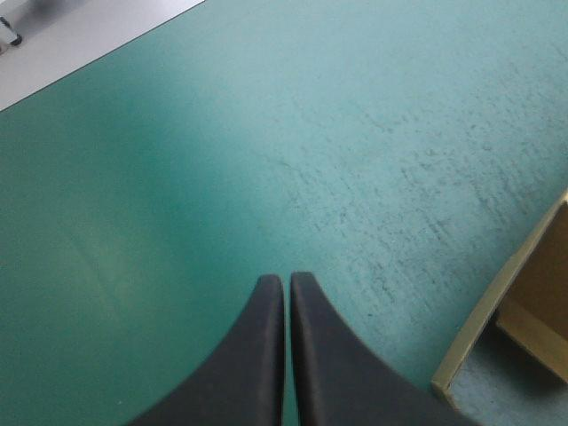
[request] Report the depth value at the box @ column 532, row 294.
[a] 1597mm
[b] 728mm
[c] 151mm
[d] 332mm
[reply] d
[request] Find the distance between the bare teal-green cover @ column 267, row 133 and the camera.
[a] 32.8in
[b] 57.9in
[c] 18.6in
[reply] c
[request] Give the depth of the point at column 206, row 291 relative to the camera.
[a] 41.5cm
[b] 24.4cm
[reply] a
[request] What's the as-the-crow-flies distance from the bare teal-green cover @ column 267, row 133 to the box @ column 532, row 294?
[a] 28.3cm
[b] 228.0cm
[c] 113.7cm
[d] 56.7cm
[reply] a
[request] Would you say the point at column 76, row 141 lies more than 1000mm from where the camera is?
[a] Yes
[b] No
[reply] b
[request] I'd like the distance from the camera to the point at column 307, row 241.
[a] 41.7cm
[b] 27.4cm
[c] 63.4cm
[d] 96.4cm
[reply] a
